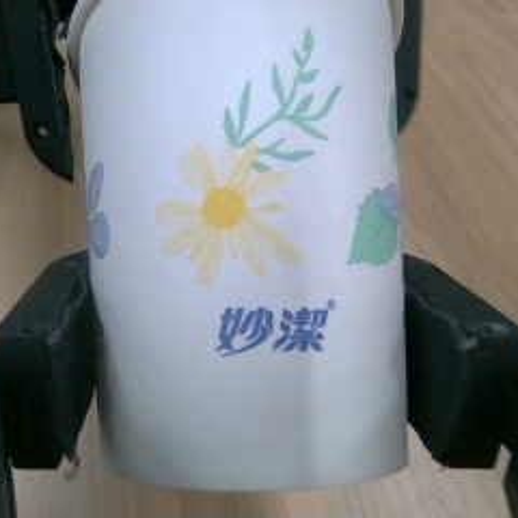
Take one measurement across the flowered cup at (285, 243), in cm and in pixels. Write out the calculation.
True span: about 5.2 cm
Edges: (91, 246), (398, 242)
Span in pixels = sqrt((398 - 91)^2 + (246 - 242)^2) = 307 px
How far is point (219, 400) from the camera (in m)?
0.071
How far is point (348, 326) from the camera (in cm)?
7.3
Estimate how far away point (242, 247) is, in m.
0.071
